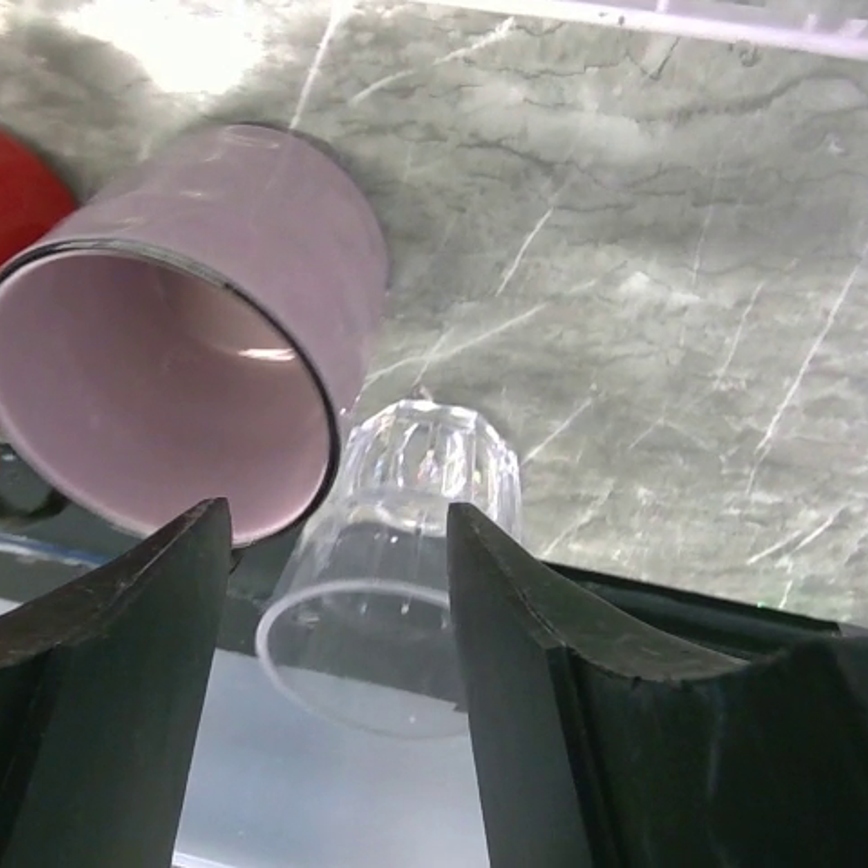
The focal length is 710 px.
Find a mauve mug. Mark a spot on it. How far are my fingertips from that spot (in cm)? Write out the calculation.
Where the fingertips would meet: pixel (333, 518), depth: about 14.9 cm
Mauve mug: pixel (170, 351), depth: about 22.5 cm
Ahead = object depth - fingertip depth = 22.5 - 14.9 = 7.6 cm
Right of the fingertips: about -5.4 cm
Down from the fingertips: about -4.3 cm
Straight-line distance = sqrt(ahead^2 + right^2 + down^2) = sqrt(7.6^2 + (-5.4)^2 + (-4.3)^2) = 10.3 cm
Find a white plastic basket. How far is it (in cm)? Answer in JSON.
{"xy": [749, 26], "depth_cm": 16.5}
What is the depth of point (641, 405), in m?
0.239
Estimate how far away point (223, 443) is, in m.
0.209
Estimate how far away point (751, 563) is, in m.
0.276
